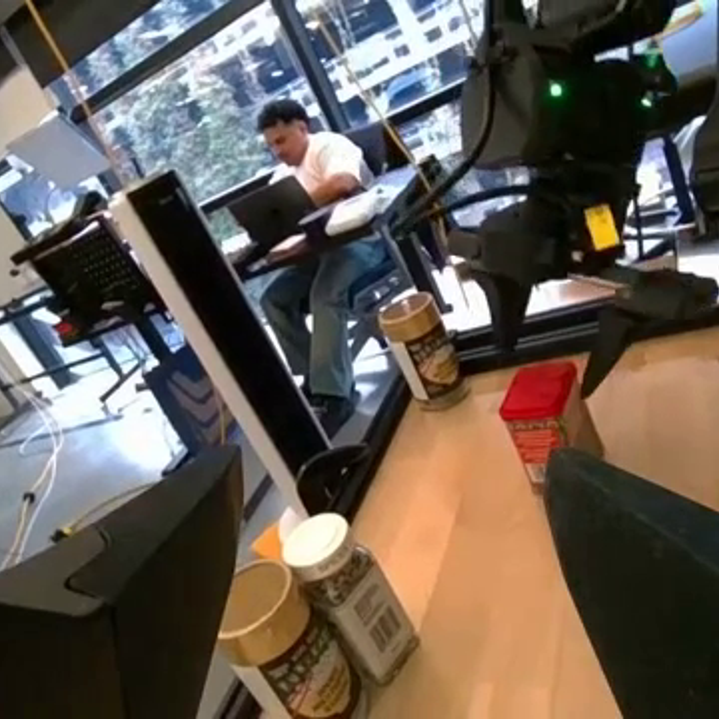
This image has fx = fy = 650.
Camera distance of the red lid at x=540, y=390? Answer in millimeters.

459 mm

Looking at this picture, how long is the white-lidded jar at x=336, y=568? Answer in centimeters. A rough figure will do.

11 cm

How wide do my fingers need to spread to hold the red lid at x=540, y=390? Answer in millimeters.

44 mm

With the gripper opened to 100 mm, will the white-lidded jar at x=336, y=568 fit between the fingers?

yes

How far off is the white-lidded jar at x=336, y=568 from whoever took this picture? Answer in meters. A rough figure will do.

0.38 m

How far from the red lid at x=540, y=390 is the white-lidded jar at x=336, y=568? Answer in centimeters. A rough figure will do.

19 cm

